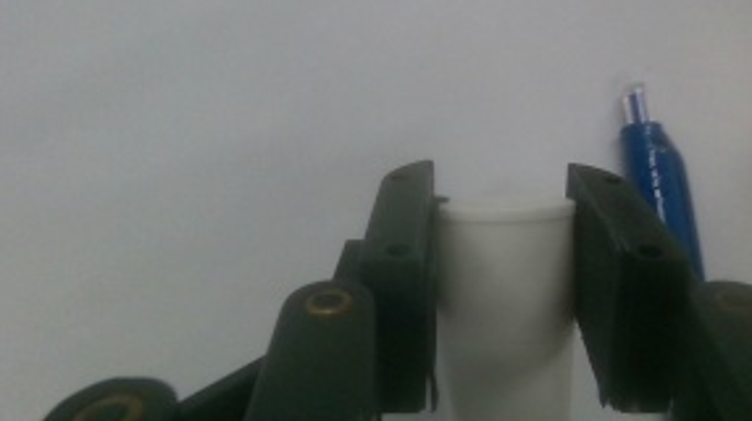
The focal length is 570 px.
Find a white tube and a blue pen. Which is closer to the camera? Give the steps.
White tube: at (506, 309), depth ≈ 8.9 cm
Blue pen: at (653, 167), depth ≈ 13.9 cm
Comparison: 8.9 < 13.9
Answer: white tube
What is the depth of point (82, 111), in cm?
13.3
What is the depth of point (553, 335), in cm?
9.2
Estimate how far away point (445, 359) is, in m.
0.09
